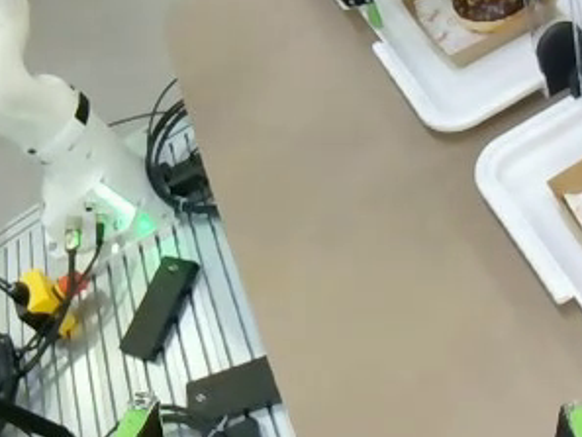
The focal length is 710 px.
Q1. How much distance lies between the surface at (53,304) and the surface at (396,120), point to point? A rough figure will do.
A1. About 56 cm apart.

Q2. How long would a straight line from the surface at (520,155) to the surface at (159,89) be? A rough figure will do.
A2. I get 207 cm.

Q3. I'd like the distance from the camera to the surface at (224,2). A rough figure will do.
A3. Roughly 104 cm.

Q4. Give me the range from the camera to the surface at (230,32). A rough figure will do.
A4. Around 99 cm.

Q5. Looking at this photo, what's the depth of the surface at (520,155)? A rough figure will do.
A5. I'd estimate 64 cm.

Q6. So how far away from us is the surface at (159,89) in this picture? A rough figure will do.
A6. About 255 cm.

